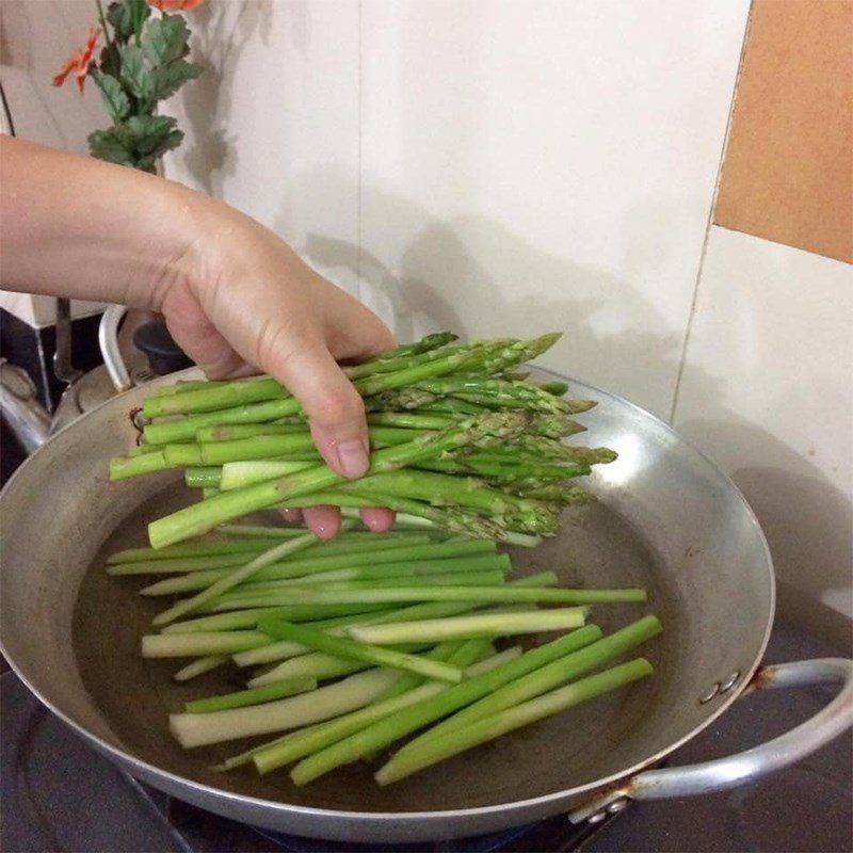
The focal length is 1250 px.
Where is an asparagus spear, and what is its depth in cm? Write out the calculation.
Pixel: (321, 478)
Edges: (148, 532), (522, 417)
Size in pixels = √((522 - 148)² + (532 - 417)²) = 391 px
Actual size ≈ 15.2 cm
Depth = focal length · actual size / size in pixels = 1250 · 15.2 / 391 = 48.6 cm
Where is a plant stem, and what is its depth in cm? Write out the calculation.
Pixel: (512, 719)
Edges: (374, 776), (649, 664)
Size in pixels = √((649 - 374)² + (776 - 664)²) = 297 px
Actual size ≈ 11.1 cm
Depth = focal length · actual size / size in pixels = 1250 · 11.1 / 297 = 46.7 cm
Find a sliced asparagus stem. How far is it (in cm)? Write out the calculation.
Pixel: (444, 595)
Edges: (216, 605), (645, 595)
Size in pixels = √((645 - 216)² + (605 - 595)²) = 429 px
Actual size ≈ 17.6 cm
Depth = focal length · actual size / size in pixels = 1250 · 17.6 / 429 = 51.3 cm
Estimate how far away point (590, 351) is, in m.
0.591
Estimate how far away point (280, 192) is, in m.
0.733
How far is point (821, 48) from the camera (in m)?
0.472
